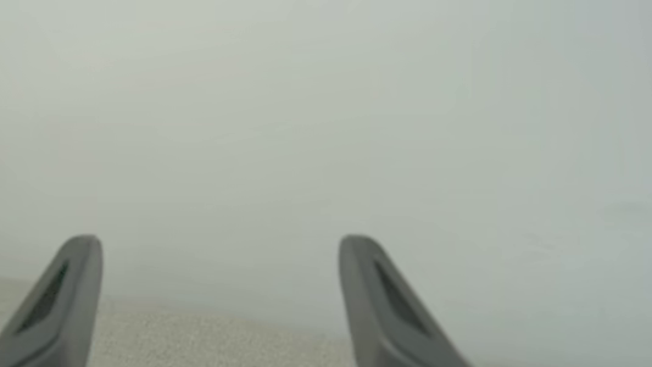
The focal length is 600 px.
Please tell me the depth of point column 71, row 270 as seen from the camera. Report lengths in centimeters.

Maybe 8.9 centimeters.

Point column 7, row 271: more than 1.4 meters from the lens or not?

no

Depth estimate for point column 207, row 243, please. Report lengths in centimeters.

61.7 centimeters, roughly.

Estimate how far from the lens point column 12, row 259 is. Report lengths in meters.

Around 0.655 meters.

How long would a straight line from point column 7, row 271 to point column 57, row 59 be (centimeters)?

27.5 centimeters or so.

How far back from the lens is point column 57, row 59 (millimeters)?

It's about 569 millimeters away.

